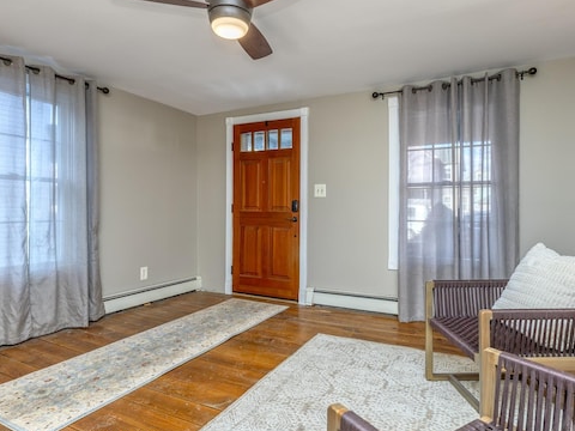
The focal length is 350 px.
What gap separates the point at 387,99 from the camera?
11.1 feet

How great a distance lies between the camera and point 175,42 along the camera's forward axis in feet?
8.47

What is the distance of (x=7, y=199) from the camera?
280 cm

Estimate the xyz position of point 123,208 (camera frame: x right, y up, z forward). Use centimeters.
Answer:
(-168, 7, 374)

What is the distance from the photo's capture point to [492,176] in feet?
9.20

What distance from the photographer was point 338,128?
144 inches

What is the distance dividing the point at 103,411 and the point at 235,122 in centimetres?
323

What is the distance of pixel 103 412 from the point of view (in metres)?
1.89

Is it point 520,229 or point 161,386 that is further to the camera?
point 520,229

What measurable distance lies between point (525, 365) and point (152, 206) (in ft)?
12.5

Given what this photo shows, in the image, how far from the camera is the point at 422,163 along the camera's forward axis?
10.3 ft

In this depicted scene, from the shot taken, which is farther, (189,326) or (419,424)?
(189,326)

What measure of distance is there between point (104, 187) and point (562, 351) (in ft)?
12.4

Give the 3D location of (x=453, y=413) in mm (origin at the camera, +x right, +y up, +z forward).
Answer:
(841, -999, 1708)

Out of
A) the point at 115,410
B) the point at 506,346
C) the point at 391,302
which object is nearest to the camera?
the point at 506,346

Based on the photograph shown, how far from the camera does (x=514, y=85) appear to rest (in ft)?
8.89

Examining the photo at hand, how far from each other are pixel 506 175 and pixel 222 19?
2488mm

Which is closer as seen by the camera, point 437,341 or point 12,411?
point 12,411

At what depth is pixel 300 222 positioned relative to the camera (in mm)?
3870

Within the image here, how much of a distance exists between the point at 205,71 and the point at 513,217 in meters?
2.94

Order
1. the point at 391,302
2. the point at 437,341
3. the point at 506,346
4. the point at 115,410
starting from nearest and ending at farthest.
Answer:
the point at 506,346, the point at 115,410, the point at 437,341, the point at 391,302

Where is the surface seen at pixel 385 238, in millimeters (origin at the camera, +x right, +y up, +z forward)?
(995, -233, 3427)

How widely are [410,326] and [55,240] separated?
10.3 ft
